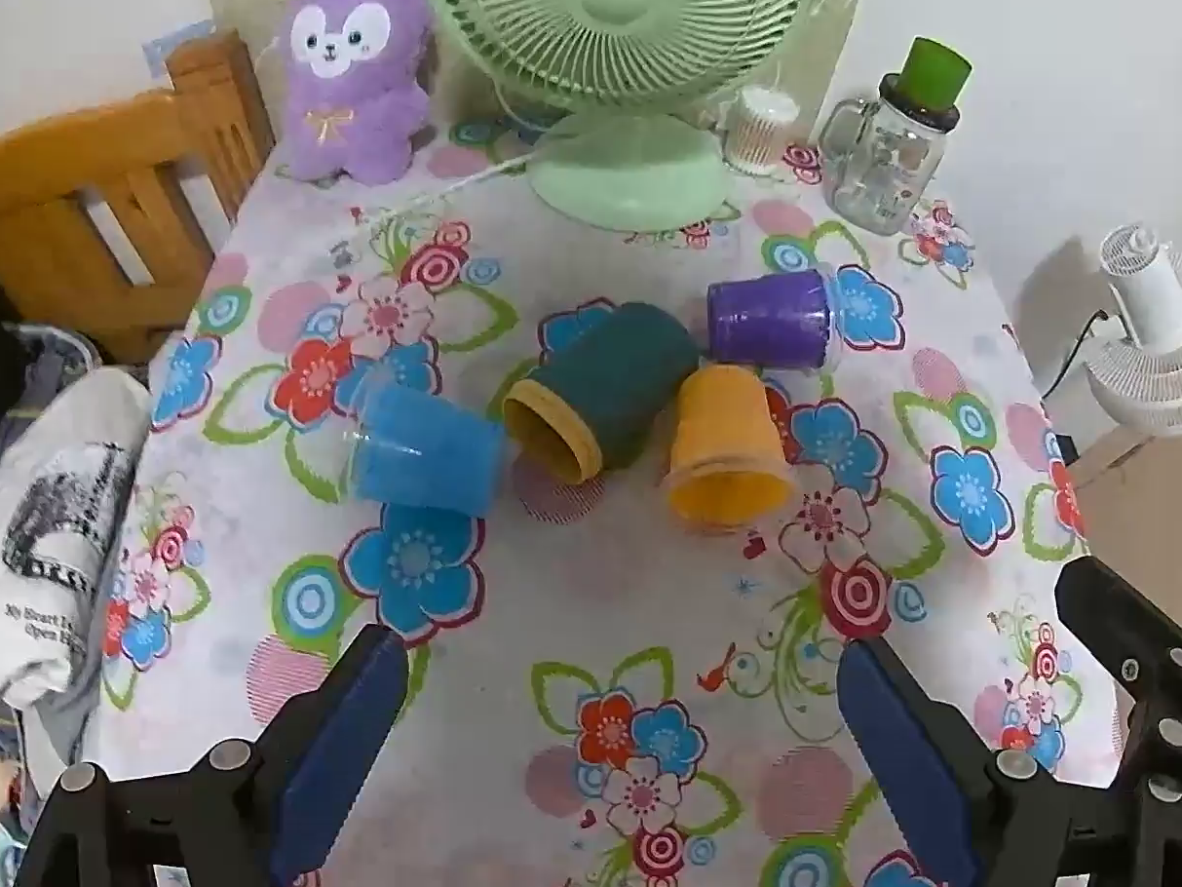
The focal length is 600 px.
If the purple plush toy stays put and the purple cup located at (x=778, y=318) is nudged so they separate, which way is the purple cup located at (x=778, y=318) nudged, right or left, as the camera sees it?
right
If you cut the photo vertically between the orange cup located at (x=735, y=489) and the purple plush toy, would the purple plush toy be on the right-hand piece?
no
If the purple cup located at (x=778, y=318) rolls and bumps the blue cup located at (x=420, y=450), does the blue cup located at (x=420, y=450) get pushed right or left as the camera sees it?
left
